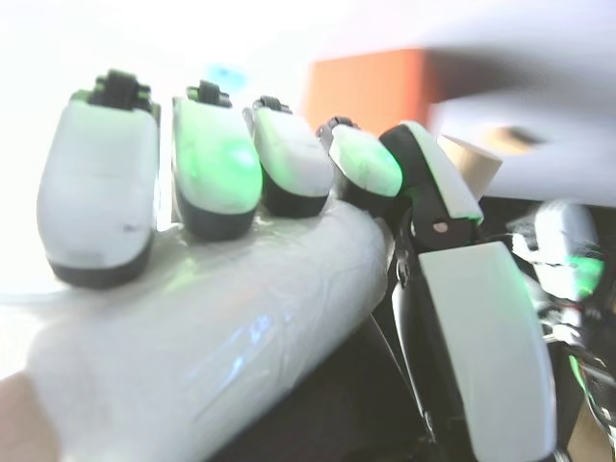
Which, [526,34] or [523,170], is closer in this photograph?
[526,34]

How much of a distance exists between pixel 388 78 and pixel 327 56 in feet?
0.206

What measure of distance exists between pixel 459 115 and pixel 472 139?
0.073 metres

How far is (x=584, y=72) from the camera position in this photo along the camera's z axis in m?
0.212

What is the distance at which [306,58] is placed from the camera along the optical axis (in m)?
0.264

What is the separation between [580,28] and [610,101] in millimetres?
113

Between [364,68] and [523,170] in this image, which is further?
[523,170]

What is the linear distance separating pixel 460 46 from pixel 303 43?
0.119 m

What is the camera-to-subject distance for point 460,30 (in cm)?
19.5

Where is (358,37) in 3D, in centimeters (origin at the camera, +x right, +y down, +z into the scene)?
(3.7, -15.8, 22.4)

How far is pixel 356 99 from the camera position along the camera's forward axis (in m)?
0.237

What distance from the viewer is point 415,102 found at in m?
0.240

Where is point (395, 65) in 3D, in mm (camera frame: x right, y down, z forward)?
(64, -137, 227)

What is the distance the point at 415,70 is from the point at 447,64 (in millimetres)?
28

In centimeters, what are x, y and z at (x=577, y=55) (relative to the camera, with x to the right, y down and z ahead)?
(18.4, -13.3, 19.6)

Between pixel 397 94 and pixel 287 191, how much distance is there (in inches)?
7.71

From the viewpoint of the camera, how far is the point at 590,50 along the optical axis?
19.0 centimetres

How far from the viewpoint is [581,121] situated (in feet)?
0.938

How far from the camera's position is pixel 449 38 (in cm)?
20.6

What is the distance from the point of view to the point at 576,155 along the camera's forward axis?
372 millimetres
